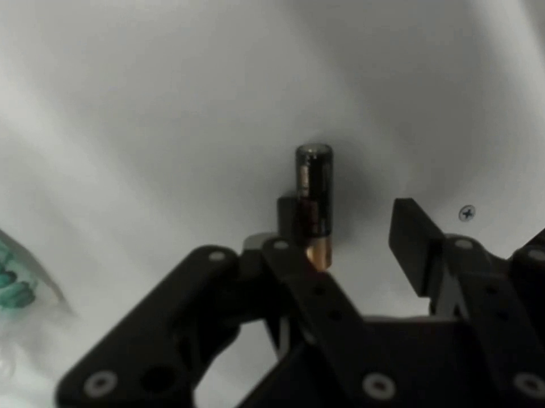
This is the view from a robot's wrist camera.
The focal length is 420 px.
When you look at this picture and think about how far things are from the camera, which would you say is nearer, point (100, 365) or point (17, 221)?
Going with point (100, 365).

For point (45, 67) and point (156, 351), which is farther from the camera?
Point (45, 67) is more distant.

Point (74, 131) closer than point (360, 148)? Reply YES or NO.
YES

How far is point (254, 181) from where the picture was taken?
Its depth is about 16.2 centimetres.

